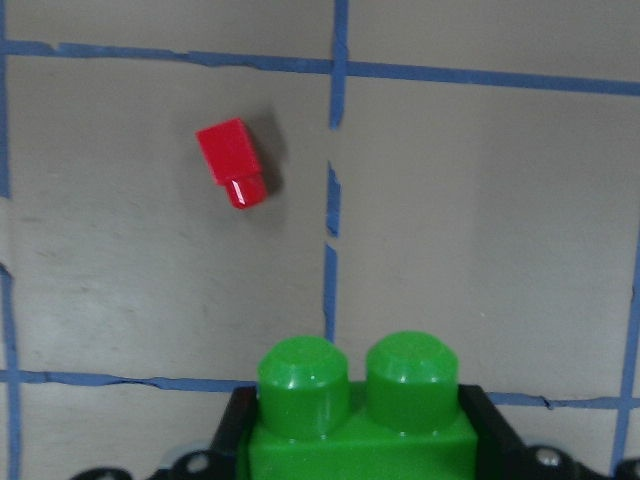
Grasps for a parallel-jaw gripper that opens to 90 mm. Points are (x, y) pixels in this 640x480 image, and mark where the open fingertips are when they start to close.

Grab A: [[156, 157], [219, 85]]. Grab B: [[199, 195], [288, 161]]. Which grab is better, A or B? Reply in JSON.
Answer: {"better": "B", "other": "misses"}

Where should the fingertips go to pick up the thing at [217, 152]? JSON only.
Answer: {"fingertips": [[203, 180], [274, 153]]}

